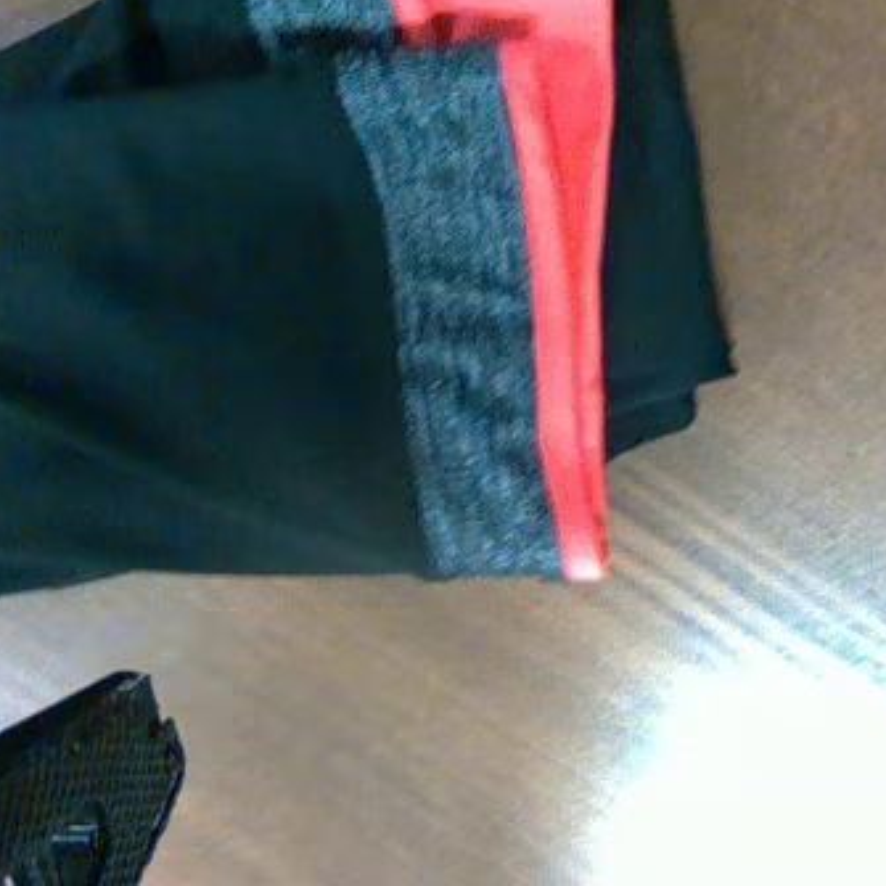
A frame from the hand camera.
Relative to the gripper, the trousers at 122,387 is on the left.
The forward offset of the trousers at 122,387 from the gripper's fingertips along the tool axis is 13.6 centimetres.
